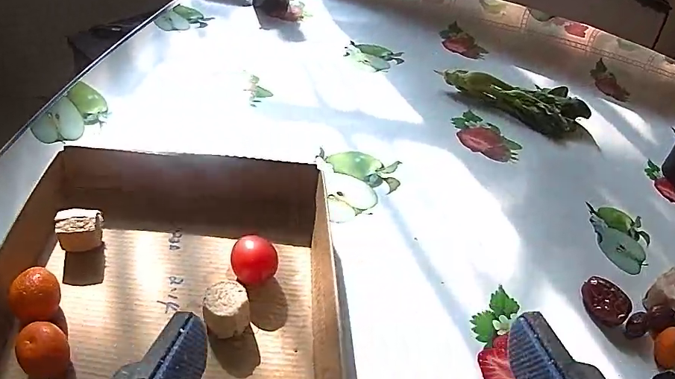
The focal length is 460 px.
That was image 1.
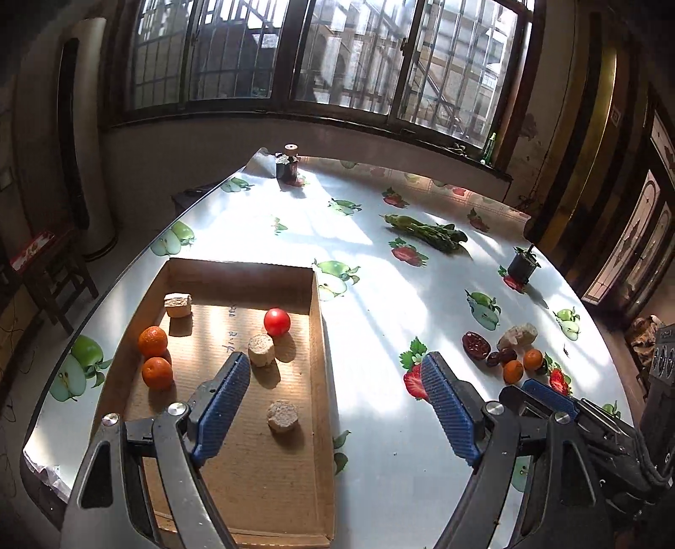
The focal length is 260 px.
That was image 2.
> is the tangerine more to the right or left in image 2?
left
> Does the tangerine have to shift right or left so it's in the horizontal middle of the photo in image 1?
right
